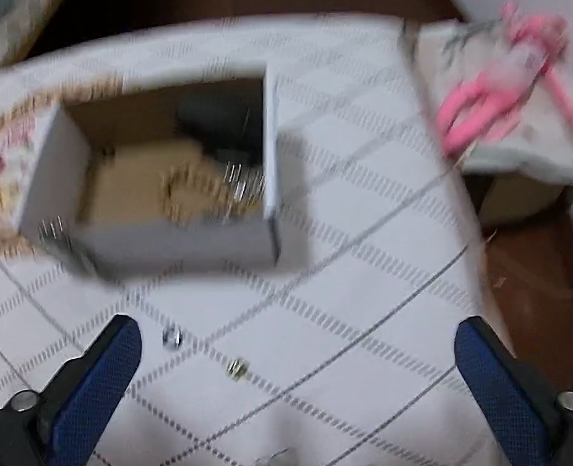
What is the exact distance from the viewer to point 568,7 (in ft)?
1.680

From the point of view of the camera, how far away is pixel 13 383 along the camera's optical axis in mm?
233

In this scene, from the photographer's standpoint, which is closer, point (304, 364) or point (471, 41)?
point (304, 364)

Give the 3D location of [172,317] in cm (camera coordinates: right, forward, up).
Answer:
(-8.0, 25.6, -6.0)

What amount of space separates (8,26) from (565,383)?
1.273 m

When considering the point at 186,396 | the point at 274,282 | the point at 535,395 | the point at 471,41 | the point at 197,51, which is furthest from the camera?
the point at 471,41

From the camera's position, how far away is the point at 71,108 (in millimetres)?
266

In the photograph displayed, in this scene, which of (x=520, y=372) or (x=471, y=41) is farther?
(x=471, y=41)

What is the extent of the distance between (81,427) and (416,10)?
1.382 m

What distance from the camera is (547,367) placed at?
60.9 cm

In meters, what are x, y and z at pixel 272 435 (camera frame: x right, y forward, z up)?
(-0.010, 0.221, -0.131)

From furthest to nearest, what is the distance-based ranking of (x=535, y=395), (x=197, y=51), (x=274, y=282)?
(x=197, y=51), (x=274, y=282), (x=535, y=395)

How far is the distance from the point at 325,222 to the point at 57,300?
0.221 m

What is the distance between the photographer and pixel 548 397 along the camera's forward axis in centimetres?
6.4

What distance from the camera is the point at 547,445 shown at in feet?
0.181

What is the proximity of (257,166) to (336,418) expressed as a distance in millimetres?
195

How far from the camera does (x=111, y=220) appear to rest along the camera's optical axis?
28.9cm

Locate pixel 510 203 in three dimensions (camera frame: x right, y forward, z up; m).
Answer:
(0.421, 0.631, 0.051)

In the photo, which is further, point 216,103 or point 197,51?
point 197,51

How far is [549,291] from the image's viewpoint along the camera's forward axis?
67.0cm

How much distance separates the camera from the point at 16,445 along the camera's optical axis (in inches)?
2.02

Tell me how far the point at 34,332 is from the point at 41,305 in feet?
0.077

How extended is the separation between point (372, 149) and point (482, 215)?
1.499ft
